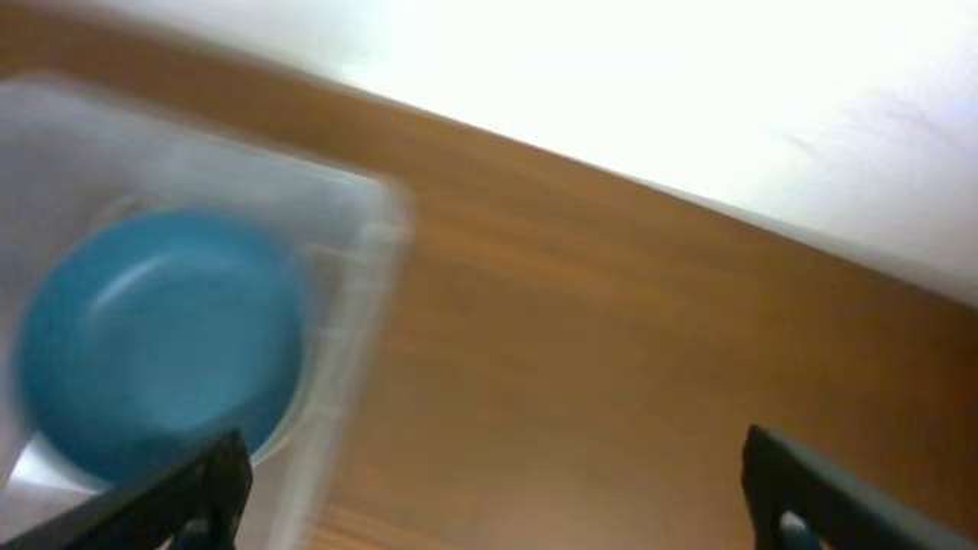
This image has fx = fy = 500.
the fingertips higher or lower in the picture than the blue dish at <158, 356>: lower
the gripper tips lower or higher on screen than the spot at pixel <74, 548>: higher
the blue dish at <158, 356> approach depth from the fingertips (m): 0.250
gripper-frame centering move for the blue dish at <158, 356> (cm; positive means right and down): -25.8, 14.8
